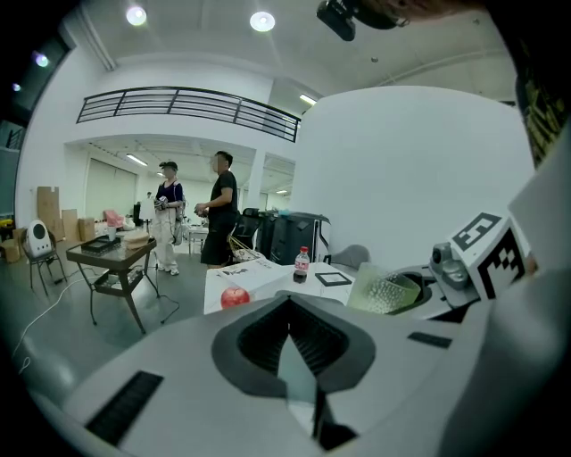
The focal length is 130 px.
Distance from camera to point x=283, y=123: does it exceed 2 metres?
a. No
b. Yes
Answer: b
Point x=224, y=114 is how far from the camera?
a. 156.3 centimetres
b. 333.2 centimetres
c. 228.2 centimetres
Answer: c
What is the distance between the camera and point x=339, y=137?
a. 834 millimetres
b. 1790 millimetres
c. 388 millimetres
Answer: b
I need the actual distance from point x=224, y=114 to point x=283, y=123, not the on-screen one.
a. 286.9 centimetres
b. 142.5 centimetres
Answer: b
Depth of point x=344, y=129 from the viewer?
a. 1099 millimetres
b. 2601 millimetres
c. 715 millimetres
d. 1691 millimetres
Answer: d
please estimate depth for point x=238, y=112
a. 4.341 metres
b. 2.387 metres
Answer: b
